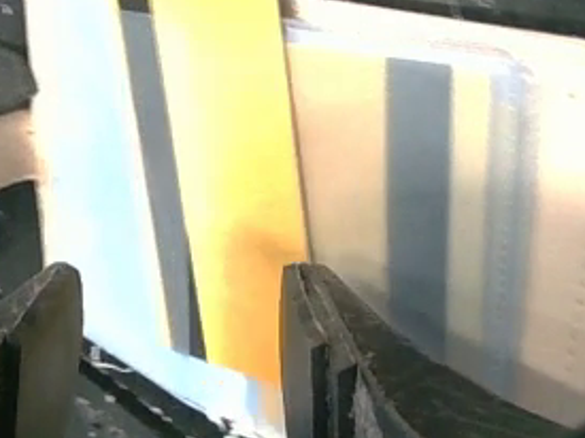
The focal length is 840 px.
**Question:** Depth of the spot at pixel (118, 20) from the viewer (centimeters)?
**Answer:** 18.5 centimeters.

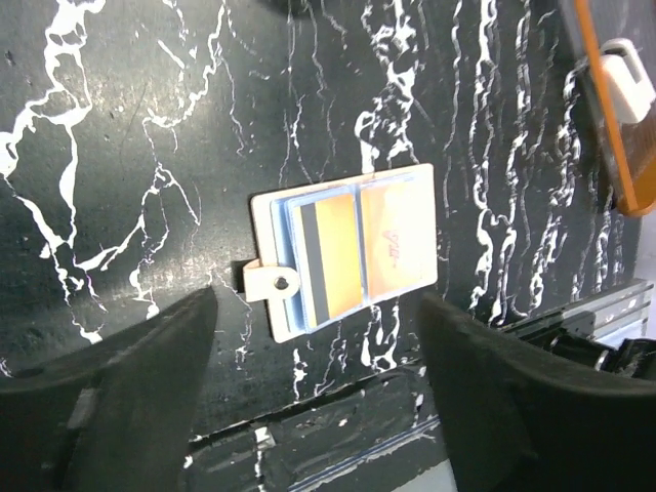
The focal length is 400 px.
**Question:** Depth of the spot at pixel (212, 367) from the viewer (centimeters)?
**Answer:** 26.2 centimeters.

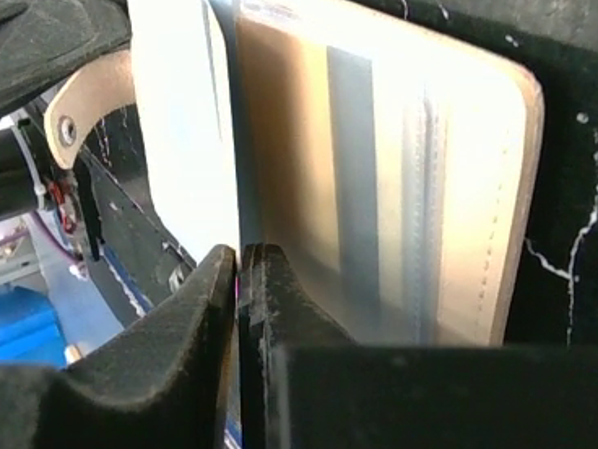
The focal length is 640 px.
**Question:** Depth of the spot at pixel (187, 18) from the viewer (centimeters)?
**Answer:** 16.3 centimeters.

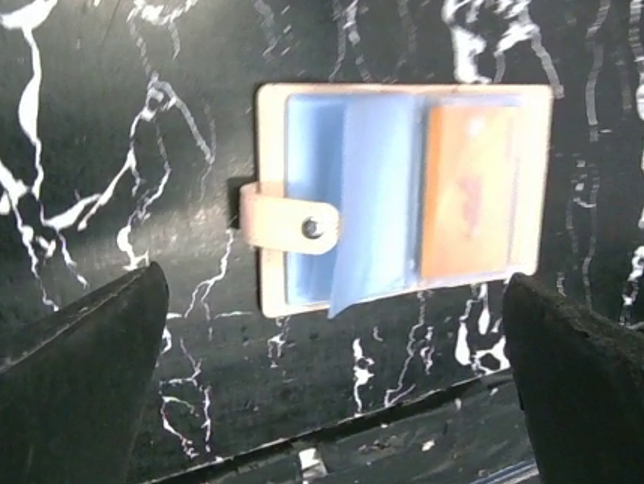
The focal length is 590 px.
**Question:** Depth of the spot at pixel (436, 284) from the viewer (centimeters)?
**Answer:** 30.7 centimeters.

